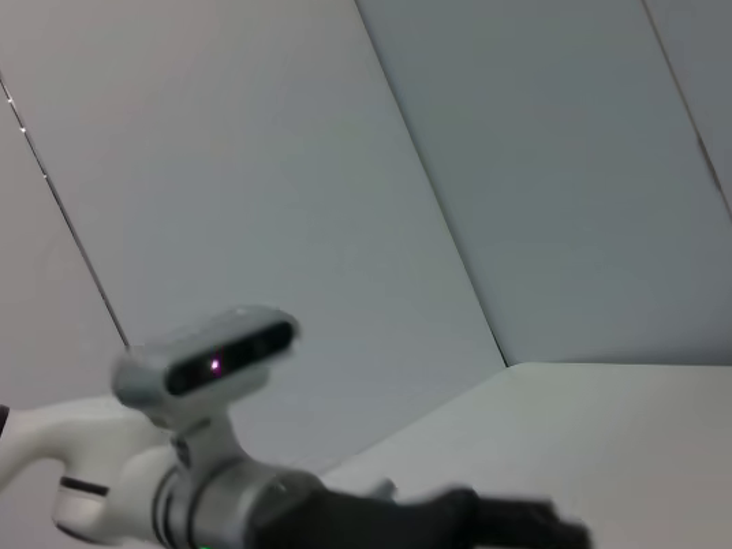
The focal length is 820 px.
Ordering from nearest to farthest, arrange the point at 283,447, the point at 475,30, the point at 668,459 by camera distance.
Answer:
the point at 668,459
the point at 475,30
the point at 283,447

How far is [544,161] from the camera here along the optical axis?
33.32 inches

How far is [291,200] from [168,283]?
16.7 centimetres

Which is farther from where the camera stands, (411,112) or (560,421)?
(411,112)

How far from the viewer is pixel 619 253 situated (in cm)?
81.6

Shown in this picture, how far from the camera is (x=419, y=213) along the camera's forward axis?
101.5 centimetres

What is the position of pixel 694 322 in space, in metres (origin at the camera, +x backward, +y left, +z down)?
(-0.776, -0.310, 0.046)

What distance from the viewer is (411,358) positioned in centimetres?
100.1

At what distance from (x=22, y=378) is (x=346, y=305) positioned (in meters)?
0.349

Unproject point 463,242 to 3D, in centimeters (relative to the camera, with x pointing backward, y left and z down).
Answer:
(-102.2, -12.1, -4.0)

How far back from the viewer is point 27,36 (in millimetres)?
849

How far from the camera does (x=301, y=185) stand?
3.134 feet

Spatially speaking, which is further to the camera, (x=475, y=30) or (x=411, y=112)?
(x=411, y=112)

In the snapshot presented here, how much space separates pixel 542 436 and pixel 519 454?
1.30 inches

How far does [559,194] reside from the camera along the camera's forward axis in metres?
0.850

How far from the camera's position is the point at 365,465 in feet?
3.008

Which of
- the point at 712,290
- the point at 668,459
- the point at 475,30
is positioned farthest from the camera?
the point at 475,30

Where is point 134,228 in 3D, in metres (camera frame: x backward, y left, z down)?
(-0.881, 0.243, -0.048)

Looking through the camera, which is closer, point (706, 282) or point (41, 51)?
point (706, 282)

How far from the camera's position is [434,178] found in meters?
1.015

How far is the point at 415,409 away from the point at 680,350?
0.326 metres

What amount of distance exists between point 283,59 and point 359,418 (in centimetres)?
42.6

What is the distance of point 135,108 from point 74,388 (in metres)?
0.297
